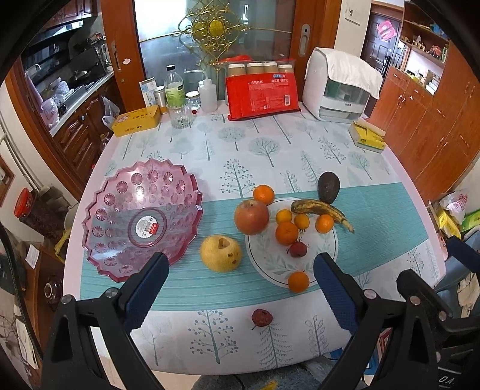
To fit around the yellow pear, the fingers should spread 7.0 cm.
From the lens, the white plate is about 34.2 cm away.
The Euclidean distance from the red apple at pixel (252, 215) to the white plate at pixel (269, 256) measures 8.7 cm.
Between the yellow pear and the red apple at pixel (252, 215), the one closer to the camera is the yellow pear.
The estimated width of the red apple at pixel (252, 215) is 6.5 cm.
